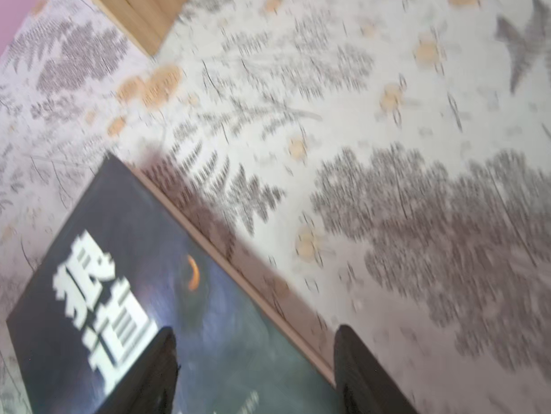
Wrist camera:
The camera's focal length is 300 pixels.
Report fingertip-to-book at <130, 276> range. Roughly is fine. Don't use digits.
One hundred twenty-eight millimetres

